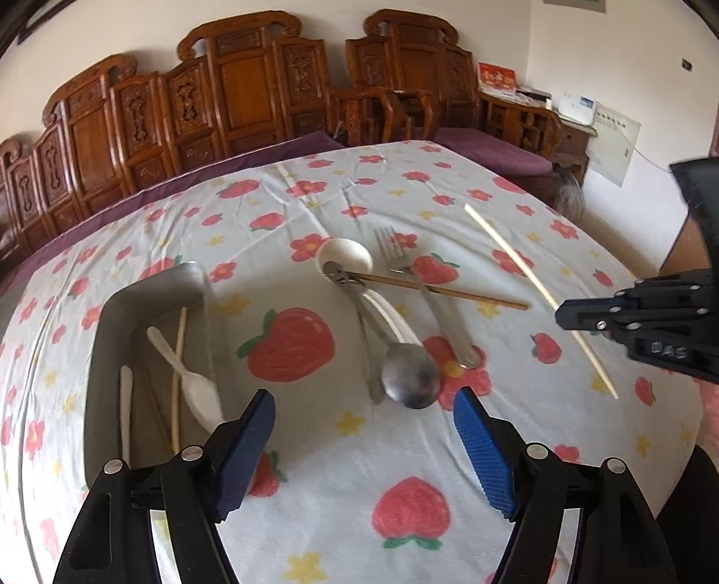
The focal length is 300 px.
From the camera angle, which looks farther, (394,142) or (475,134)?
(475,134)

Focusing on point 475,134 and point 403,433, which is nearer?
point 403,433

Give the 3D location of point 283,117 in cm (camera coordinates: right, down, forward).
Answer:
(-31.3, -72.0, 105.4)

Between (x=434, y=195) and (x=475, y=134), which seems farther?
(x=475, y=134)

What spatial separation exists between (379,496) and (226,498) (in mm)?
130

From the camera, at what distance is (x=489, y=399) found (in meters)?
0.20

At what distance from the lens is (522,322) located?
25.9cm

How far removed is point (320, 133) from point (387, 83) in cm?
41.5

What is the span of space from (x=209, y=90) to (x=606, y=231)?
2116mm

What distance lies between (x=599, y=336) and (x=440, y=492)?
236 millimetres

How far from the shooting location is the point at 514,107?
1.07m

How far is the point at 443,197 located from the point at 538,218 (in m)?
0.16

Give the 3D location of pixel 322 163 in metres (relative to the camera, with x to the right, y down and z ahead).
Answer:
(-0.075, -0.260, 0.563)

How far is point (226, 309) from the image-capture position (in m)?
0.28

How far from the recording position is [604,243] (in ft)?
4.28

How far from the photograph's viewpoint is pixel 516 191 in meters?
0.48

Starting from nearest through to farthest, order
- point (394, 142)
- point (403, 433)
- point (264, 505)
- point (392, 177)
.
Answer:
1. point (264, 505)
2. point (403, 433)
3. point (392, 177)
4. point (394, 142)

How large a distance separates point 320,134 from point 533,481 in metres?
1.27

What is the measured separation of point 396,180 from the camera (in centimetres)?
49.2

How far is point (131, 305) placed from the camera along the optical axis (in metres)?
0.24

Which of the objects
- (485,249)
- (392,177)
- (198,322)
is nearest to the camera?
(198,322)

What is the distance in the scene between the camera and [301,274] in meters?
0.31

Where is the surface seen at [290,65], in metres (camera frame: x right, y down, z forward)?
(-0.284, -0.942, 0.954)
